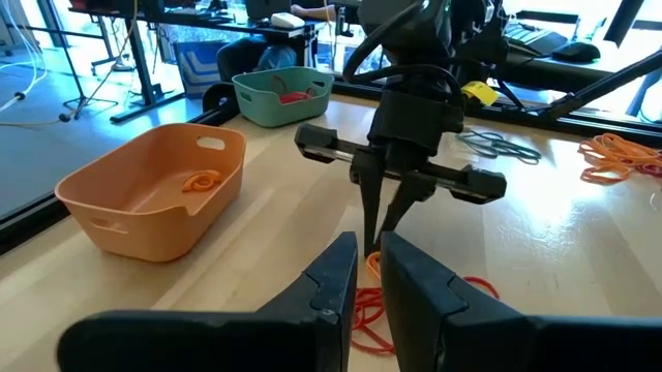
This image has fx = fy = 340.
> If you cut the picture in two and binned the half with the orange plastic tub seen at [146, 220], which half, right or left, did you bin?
left
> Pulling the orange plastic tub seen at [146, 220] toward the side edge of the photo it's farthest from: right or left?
right
